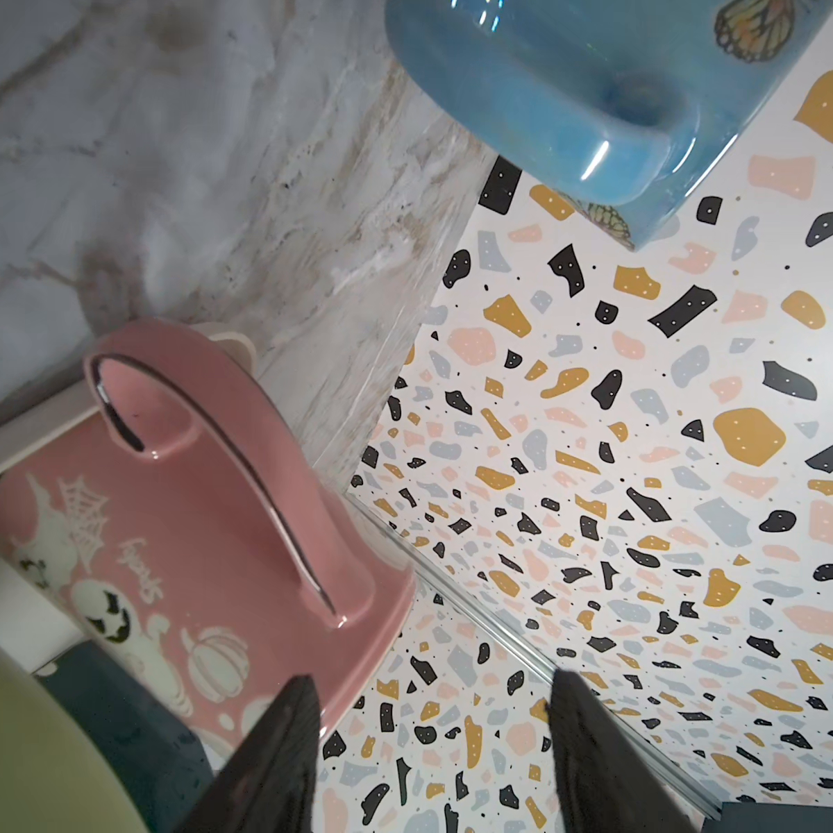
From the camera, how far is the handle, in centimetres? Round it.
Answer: Approximately 11 cm
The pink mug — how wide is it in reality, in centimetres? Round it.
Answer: Approximately 11 cm
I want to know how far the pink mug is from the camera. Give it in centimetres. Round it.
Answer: Approximately 14 cm
